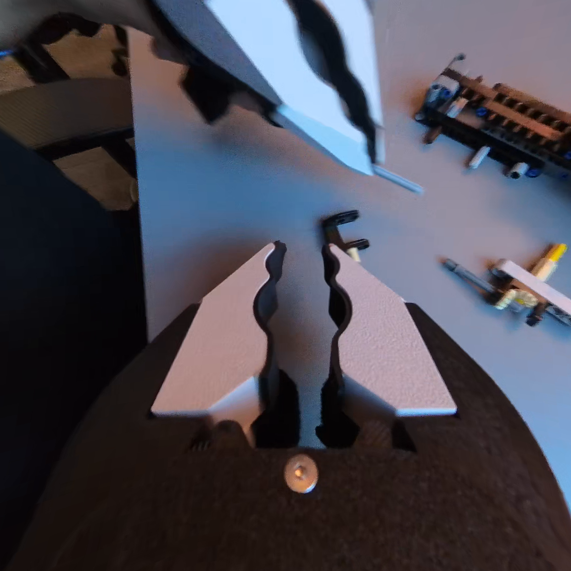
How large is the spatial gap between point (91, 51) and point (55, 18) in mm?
740

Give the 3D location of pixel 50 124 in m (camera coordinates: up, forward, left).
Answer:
(0.159, 0.296, 0.229)

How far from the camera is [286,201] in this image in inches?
7.35

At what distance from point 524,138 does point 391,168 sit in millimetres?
80

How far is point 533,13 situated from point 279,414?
350 millimetres

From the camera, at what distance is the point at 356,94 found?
0.134 metres

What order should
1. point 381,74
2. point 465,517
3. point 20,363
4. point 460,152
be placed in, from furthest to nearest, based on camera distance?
point 381,74, point 460,152, point 20,363, point 465,517

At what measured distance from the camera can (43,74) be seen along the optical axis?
24.39 inches

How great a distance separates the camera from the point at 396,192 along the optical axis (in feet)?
0.582

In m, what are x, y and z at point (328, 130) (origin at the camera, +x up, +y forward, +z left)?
(0.073, 0.130, -0.021)

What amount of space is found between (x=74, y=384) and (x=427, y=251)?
206 mm

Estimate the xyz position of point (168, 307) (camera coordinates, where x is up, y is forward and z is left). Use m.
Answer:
(-0.012, 0.177, 0.068)

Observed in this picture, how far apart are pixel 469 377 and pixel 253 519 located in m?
0.057

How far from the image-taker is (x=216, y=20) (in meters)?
0.099

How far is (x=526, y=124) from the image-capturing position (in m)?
0.155

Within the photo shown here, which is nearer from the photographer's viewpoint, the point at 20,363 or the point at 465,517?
the point at 465,517

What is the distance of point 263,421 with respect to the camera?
0.494 ft

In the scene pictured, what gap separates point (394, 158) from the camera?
18.5 centimetres

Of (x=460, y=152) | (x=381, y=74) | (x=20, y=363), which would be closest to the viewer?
(x=20, y=363)

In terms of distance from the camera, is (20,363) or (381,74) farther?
(381,74)

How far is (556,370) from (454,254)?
0.077m

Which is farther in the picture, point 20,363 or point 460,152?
point 460,152

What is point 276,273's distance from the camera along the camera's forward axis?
12.3 cm
